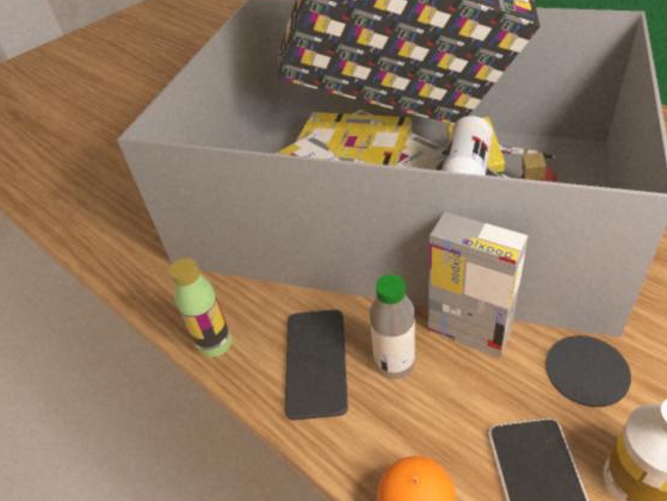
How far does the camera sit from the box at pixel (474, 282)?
24.0 inches
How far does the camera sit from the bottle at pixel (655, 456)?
19.0 inches
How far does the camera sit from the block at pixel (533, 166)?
31.2 inches
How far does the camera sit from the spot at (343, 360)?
27.3 inches
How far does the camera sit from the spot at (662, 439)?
18.9 inches
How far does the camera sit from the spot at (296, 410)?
25.7 inches
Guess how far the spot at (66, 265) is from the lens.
34.3 inches
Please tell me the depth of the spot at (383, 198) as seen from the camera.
24.9 inches
